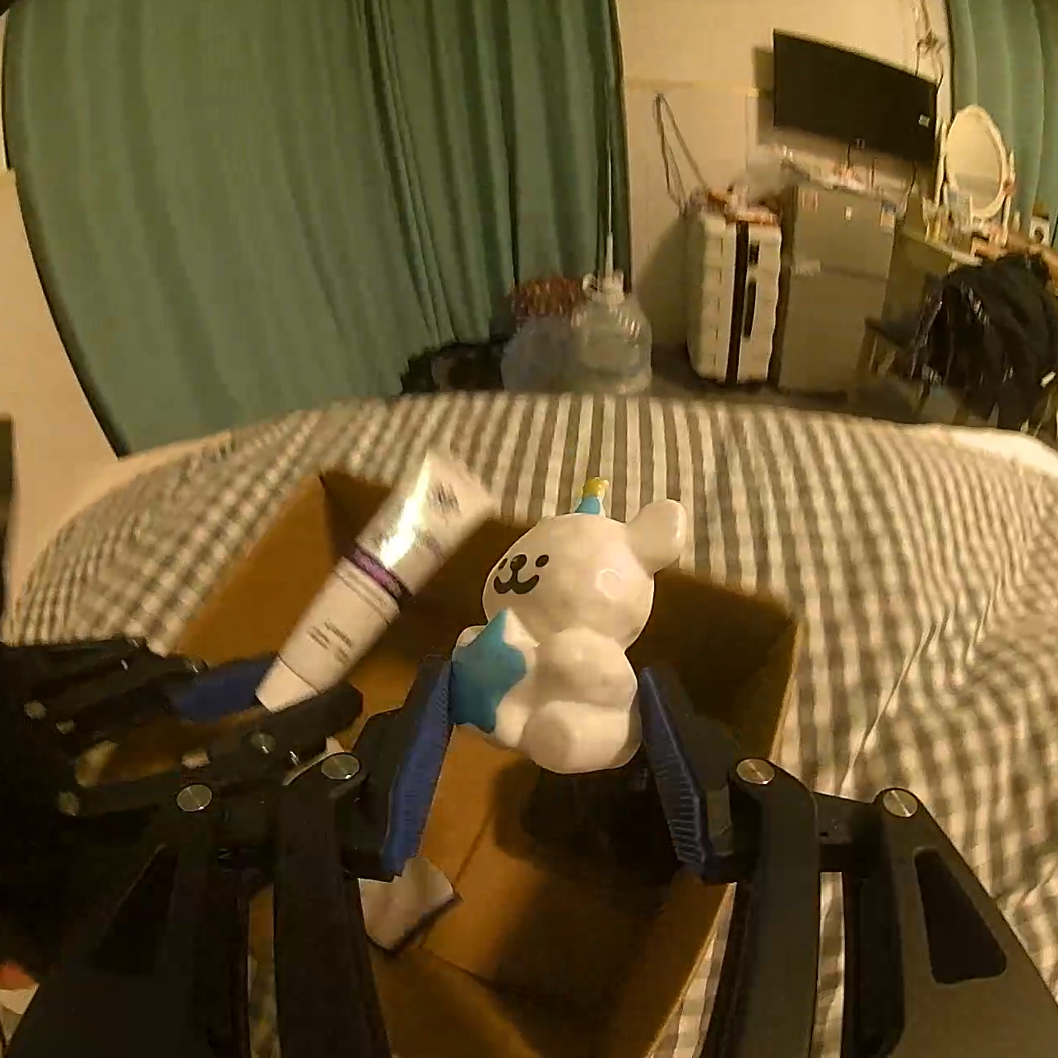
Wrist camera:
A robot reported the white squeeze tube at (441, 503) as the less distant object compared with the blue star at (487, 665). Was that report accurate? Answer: No
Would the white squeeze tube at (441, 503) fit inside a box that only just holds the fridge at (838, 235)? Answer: Yes
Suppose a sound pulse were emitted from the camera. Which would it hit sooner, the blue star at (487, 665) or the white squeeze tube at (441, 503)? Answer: The blue star
